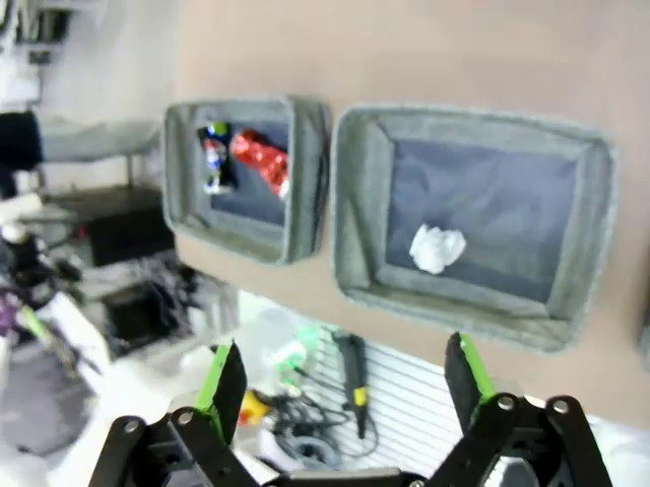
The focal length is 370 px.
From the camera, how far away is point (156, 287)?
8.740ft

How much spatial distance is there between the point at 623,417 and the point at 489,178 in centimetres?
35.2

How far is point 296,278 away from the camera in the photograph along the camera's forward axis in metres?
0.585

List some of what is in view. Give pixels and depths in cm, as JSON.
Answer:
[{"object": "paper ball", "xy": [437, 249], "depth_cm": 40.1}]

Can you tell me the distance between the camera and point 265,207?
1.900 feet

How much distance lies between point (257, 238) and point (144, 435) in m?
0.518

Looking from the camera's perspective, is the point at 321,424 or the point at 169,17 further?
the point at 169,17

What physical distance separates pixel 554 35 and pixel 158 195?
6.999ft

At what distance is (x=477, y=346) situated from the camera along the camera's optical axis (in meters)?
0.430

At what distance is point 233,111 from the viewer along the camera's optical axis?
55.7 centimetres

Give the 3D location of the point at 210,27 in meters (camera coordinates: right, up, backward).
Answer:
(-0.203, 0.414, -0.569)

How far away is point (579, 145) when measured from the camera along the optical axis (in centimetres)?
29.6

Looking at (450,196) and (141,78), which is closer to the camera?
(450,196)

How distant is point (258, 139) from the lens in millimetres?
531

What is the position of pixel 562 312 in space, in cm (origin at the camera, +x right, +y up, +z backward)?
(25.9, -6.3, -34.0)

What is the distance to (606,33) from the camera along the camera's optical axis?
251 mm

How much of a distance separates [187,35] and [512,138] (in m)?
0.621
